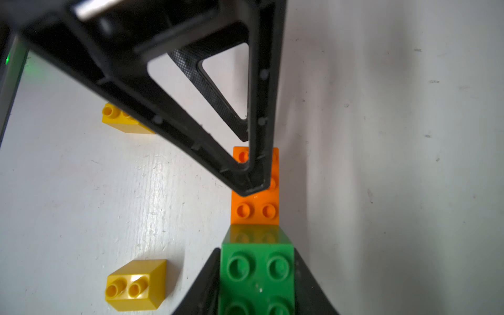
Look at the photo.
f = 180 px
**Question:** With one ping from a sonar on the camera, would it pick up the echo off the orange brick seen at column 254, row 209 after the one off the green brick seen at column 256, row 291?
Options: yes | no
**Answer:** yes

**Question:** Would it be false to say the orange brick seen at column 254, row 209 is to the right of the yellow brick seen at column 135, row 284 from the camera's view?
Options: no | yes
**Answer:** no

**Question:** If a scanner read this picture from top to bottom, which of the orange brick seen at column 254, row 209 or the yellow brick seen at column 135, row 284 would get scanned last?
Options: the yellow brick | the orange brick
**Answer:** the yellow brick

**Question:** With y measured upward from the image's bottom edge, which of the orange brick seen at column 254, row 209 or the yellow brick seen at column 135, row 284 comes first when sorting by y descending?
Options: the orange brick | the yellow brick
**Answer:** the orange brick

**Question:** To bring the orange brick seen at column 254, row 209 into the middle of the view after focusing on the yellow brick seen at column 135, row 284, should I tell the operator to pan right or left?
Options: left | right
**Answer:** right

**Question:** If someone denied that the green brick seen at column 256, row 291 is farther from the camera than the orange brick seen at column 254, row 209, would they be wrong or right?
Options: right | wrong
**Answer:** right

